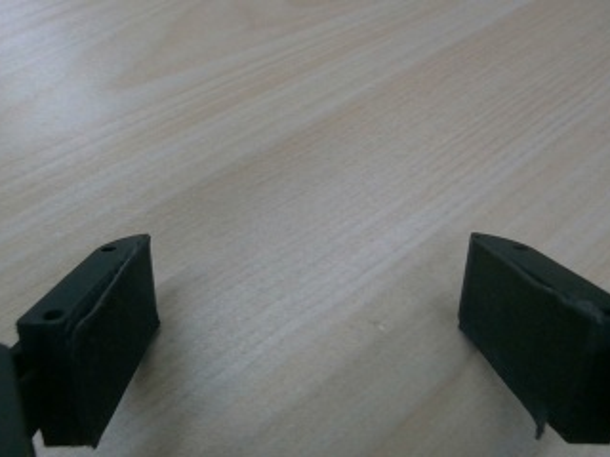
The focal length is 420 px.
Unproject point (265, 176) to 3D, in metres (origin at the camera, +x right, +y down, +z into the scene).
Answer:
(-0.012, -0.016, 0.126)

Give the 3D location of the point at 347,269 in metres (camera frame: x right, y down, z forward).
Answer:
(0.011, 0.011, 0.113)

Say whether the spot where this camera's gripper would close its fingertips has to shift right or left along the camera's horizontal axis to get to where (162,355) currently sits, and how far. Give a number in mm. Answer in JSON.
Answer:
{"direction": "left", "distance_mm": 36}

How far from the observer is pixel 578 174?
0.14 metres

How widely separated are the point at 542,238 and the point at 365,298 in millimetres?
55

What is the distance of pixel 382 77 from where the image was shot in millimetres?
151

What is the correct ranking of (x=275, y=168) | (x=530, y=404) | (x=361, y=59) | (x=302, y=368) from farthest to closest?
1. (x=361, y=59)
2. (x=275, y=168)
3. (x=302, y=368)
4. (x=530, y=404)

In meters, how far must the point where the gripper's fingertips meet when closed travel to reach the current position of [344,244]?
0.01

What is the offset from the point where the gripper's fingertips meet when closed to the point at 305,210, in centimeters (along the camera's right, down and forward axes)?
(-0.2, -1.3, 0.7)

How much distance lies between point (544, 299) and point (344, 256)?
5.3 centimetres

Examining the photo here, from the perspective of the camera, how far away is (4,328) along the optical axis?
9.8cm

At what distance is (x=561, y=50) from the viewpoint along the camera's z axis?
0.541ft

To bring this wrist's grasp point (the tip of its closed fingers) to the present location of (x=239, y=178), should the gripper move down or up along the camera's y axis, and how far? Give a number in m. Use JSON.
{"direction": "up", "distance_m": 0.023}

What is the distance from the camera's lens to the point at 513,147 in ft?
0.45

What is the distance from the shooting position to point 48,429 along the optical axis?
0.06m

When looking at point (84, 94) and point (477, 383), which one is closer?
point (477, 383)

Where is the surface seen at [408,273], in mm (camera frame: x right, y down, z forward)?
(28, 12, 113)

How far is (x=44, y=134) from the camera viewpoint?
0.13 metres

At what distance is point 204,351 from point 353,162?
7.1 centimetres

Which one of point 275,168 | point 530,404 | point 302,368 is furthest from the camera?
point 275,168

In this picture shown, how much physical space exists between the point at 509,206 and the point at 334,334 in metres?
0.07

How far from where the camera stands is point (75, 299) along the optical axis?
0.199 feet

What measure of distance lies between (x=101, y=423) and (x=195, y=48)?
0.13m

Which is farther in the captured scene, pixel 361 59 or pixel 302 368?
pixel 361 59

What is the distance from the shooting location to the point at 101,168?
0.12 m

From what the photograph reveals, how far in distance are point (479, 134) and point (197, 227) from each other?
96mm

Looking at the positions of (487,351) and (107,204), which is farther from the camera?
(107,204)
